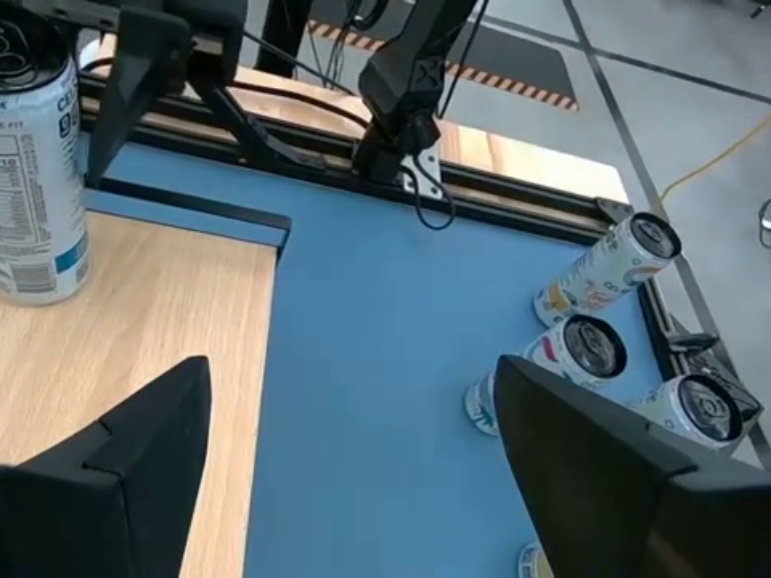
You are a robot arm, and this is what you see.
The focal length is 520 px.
width of the canned beverage seen at (638, 248): 55mm
the canned beverage seen at (638, 248) tip-to-tip length: 157mm
